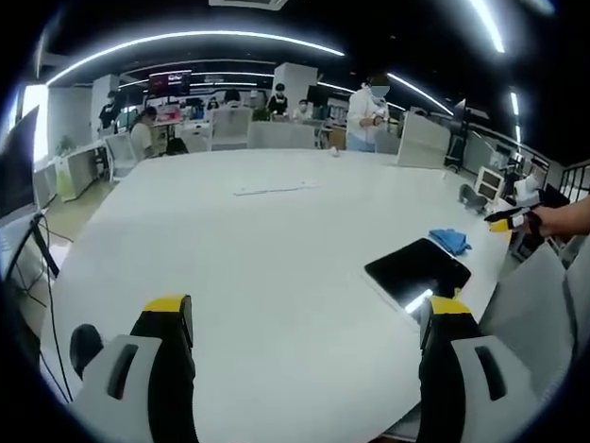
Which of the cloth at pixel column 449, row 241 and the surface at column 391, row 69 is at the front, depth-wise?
The cloth at pixel column 449, row 241 is closer.
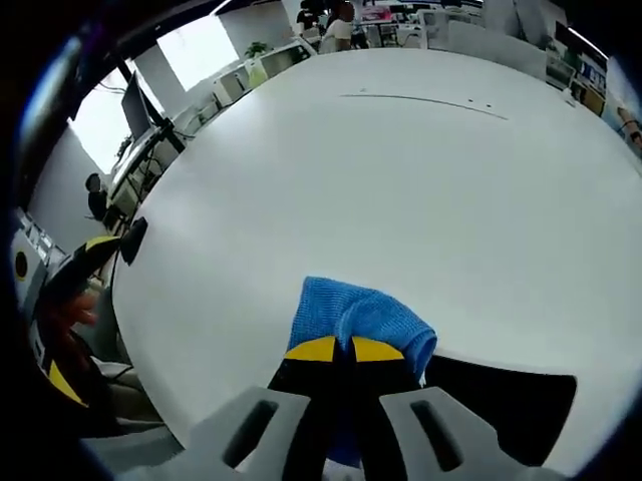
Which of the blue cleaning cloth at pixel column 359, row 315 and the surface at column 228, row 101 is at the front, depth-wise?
The blue cleaning cloth at pixel column 359, row 315 is closer.
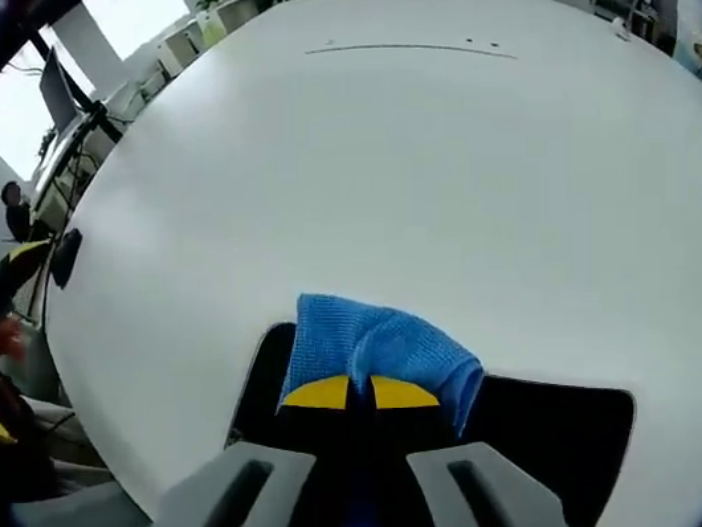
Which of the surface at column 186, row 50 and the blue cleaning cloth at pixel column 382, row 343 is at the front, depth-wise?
The blue cleaning cloth at pixel column 382, row 343 is closer.
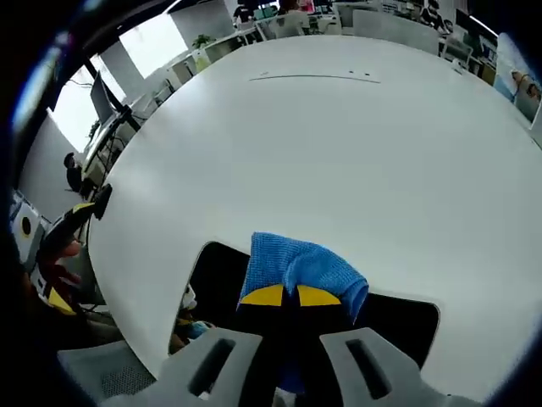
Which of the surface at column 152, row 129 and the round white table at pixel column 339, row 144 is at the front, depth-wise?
The round white table at pixel column 339, row 144 is closer.
